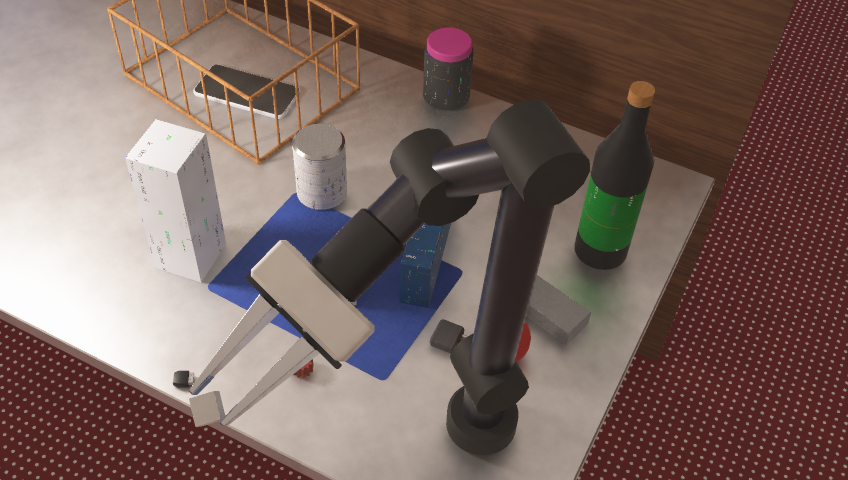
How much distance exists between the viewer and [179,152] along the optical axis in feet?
4.037

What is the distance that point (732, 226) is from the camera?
238.8cm

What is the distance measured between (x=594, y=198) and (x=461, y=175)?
1.432 ft

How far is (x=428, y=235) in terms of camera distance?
4.352 ft

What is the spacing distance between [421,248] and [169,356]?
0.355 metres

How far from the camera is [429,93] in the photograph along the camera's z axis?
62.81 inches

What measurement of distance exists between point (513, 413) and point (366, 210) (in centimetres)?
37.8

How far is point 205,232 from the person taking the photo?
1.338m

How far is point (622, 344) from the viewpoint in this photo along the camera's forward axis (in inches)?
52.31

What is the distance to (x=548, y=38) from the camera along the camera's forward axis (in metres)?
1.676

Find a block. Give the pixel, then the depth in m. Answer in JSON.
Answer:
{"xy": [207, 408], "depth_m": 0.960}

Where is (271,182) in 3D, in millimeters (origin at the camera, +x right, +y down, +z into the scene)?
(-228, -86, 1498)

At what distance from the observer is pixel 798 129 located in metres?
2.616

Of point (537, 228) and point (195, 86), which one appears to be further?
point (195, 86)

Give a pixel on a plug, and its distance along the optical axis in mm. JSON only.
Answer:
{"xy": [183, 379], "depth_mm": 1260}

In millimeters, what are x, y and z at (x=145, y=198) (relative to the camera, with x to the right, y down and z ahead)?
(-353, -53, 1270)

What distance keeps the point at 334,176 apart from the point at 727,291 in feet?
3.900

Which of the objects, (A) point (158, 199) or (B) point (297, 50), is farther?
(B) point (297, 50)

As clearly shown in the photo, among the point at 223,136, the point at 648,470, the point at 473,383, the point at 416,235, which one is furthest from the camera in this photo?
the point at 648,470
